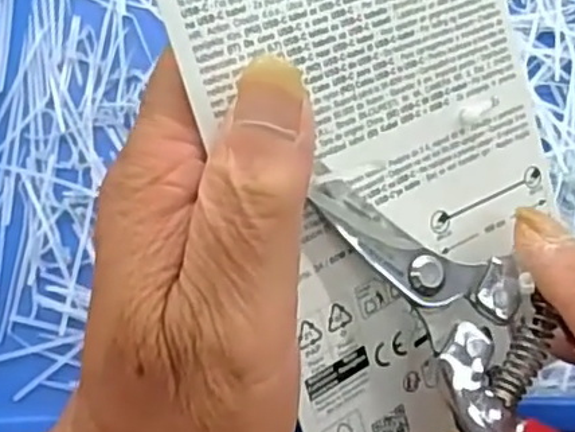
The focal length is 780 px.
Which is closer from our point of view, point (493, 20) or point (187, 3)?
point (187, 3)

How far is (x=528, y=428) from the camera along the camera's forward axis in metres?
0.20

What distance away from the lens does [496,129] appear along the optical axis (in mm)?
221

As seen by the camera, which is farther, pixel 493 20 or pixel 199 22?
pixel 493 20

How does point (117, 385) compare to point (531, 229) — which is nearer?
point (117, 385)

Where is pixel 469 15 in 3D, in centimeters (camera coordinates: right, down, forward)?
(5.2, -5.7, 21.2)

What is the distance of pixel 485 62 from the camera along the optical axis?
0.22 m

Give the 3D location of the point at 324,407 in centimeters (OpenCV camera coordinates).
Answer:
(1.0, 4.8, 20.5)

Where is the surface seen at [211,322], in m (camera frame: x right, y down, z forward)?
(-0.015, 0.022, 0.169)

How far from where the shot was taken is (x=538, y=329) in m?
0.21

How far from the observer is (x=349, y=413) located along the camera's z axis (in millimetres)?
210

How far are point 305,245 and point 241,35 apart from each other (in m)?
0.05

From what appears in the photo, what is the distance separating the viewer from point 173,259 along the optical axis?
17.5cm

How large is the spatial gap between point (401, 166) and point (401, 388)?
60 mm

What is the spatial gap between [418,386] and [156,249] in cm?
8.7

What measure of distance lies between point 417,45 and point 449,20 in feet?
0.04

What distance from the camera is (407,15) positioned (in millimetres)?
203

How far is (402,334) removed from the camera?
215 mm

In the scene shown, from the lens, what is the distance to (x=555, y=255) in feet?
0.66

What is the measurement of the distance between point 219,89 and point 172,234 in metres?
0.04

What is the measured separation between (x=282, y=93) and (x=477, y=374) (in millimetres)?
88
